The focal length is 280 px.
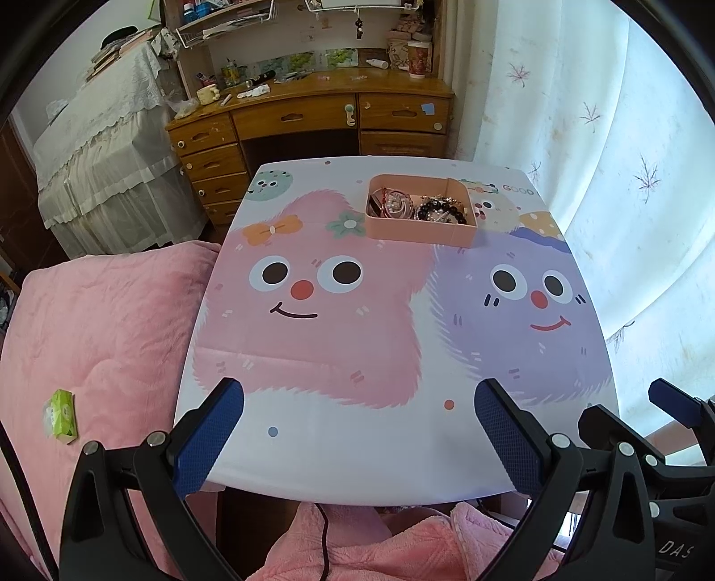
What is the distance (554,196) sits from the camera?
0.445 meters

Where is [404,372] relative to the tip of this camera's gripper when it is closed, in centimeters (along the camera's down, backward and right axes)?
(5.0, -19.8, 6.0)

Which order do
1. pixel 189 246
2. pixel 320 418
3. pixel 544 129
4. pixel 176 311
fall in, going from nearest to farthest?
pixel 320 418 → pixel 544 129 → pixel 176 311 → pixel 189 246

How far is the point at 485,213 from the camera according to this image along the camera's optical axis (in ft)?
1.534

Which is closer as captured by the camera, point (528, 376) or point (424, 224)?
point (528, 376)

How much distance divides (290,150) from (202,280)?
2.464 feet

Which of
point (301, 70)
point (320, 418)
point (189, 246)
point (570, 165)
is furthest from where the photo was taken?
point (301, 70)

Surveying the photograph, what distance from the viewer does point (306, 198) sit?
20.02 inches

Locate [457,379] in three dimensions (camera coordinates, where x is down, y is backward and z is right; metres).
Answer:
(0.095, -0.318, 0.126)

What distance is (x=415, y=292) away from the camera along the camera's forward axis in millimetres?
385

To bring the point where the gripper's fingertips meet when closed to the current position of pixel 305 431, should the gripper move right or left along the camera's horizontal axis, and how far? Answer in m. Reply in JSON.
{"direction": "left", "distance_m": 0.060}

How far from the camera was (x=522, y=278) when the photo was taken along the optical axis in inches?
15.31

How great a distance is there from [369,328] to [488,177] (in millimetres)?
464

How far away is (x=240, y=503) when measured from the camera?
73.4 centimetres

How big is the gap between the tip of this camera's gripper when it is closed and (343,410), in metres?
0.200

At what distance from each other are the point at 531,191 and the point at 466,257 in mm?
315

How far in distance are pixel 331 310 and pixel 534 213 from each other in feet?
1.519

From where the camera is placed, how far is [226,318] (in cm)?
38.0

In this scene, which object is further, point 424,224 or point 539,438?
point 424,224

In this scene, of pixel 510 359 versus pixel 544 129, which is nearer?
pixel 510 359

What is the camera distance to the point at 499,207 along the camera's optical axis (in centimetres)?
47.7

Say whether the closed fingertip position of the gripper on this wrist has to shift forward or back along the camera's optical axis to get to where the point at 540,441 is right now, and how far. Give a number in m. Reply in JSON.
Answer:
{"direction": "back", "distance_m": 0.071}

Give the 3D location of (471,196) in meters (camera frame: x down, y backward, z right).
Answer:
(-0.216, -0.494, 0.234)

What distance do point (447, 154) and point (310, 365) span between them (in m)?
1.022

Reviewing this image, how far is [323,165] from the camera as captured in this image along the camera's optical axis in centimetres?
57.0

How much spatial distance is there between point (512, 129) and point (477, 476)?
29.35 inches

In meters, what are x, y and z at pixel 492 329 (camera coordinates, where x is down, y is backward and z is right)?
(0.036, -0.348, 0.189)
